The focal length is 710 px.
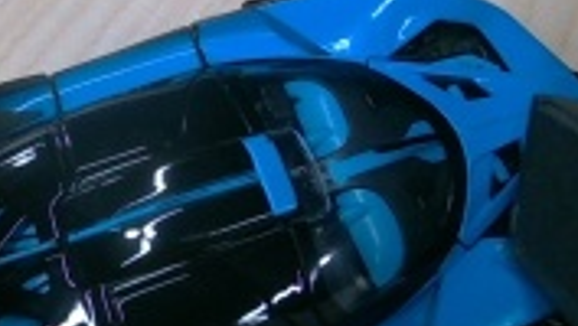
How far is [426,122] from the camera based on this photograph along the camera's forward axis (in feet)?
0.38

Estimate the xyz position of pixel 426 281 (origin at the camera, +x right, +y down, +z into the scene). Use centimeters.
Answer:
(1.9, 1.6, 10.8)

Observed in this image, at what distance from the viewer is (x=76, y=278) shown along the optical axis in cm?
9.3

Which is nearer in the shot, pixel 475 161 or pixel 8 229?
pixel 8 229

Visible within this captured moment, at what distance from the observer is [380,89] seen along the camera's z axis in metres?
0.12

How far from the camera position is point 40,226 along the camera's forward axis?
96 mm

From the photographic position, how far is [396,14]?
4.84 inches

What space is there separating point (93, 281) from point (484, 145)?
2.51 inches

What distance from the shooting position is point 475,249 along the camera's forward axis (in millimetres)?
107

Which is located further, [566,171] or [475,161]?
[475,161]

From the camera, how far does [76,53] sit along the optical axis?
0.14 m

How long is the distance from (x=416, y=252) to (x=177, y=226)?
1.34 inches

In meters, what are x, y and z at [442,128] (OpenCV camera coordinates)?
(0.023, -0.006, 0.116)

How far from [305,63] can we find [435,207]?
2.9cm

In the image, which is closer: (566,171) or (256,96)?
(566,171)

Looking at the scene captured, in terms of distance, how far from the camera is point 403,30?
123 millimetres
